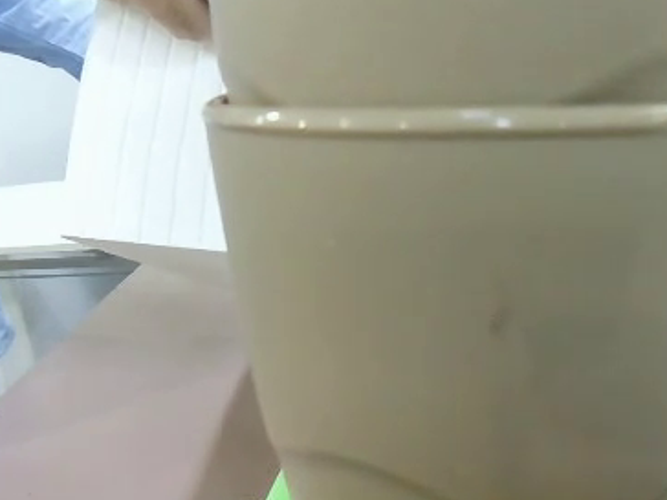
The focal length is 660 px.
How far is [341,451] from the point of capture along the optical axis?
3.14 inches

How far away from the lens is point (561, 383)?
0.066 m

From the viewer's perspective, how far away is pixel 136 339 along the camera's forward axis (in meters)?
0.696

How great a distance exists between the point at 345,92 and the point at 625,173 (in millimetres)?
27

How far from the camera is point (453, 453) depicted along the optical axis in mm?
72

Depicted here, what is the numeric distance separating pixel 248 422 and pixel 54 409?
192 mm

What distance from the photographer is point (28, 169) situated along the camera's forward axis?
80.54 inches

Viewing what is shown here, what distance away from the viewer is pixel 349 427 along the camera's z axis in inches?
3.03

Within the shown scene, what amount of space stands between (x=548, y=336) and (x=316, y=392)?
0.094 feet

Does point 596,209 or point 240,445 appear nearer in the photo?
point 596,209

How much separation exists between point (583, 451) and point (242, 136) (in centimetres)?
5.2

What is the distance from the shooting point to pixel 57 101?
221.4cm

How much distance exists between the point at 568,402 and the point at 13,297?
7.137ft

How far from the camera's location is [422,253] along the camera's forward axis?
0.208 ft

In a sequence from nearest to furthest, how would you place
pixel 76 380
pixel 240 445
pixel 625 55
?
pixel 625 55
pixel 240 445
pixel 76 380

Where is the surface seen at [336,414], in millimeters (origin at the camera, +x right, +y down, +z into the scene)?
(0, 19, 77)

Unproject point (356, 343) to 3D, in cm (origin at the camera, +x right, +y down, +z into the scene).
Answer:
(0.2, 1.0, 7.1)

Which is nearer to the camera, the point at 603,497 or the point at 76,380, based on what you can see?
the point at 603,497

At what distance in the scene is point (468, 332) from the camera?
0.215 feet

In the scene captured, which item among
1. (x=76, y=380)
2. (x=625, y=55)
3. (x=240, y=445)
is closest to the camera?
(x=625, y=55)

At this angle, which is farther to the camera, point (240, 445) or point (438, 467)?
point (240, 445)

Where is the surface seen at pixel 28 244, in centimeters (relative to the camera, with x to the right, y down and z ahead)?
(-57.2, -0.9, 115.6)
